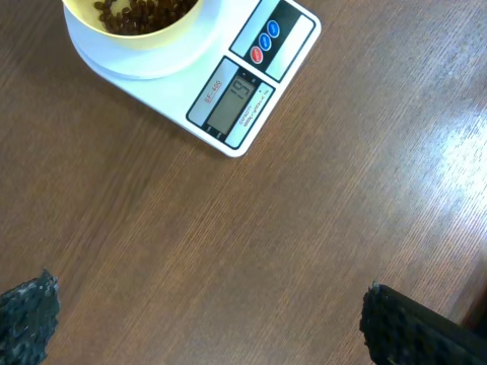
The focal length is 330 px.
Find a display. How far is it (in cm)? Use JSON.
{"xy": [238, 94], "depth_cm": 29.5}
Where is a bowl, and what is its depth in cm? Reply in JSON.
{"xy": [157, 40], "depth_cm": 25.0}
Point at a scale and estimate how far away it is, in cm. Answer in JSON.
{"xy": [211, 80], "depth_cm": 29.4}
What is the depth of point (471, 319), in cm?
29.2
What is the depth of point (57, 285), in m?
0.306
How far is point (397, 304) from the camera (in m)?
0.084
